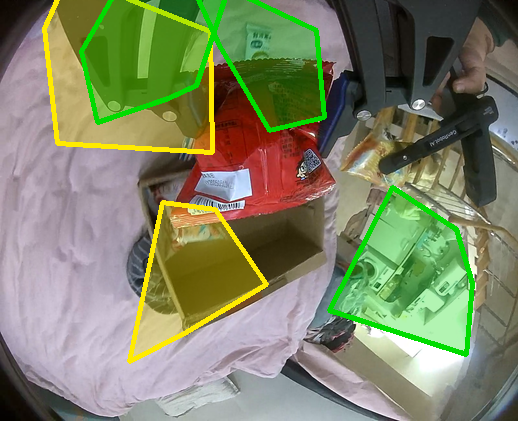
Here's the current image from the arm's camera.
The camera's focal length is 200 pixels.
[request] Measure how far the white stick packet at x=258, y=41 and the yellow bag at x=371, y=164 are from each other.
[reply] 8.8 inches.
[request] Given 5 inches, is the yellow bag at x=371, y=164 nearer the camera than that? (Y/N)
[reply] N.
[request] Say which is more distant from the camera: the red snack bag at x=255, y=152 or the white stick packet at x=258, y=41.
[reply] The white stick packet.
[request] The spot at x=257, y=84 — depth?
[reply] 3.6 inches.
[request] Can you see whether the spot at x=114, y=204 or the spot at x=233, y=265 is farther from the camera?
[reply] The spot at x=233, y=265.
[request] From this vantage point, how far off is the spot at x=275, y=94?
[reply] 3.6 inches.
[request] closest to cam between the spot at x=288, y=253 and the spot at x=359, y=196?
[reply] The spot at x=288, y=253.
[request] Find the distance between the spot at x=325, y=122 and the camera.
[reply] 3.6 inches.
